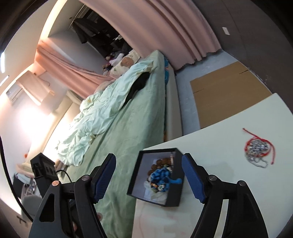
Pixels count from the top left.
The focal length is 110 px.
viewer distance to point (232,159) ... 6.7 in
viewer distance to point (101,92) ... 52.6 in
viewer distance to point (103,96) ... 46.4 in
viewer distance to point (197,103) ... 36.2 in
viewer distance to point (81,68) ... 60.6 in
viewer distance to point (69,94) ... 76.3 in
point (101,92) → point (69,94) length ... 50.0 in
